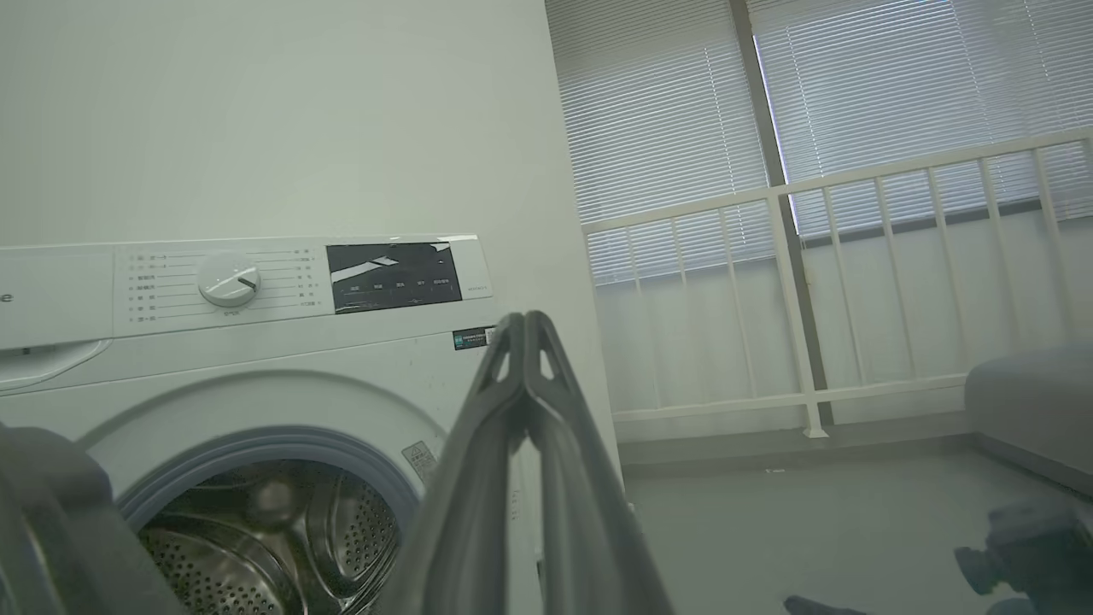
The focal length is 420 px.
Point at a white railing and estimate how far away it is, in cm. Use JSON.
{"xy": [973, 155], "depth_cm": 145.9}
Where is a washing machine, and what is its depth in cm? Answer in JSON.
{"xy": [252, 366], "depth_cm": 41.8}
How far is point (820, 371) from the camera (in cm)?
166.8
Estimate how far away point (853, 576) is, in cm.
87.2
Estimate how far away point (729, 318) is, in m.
1.78
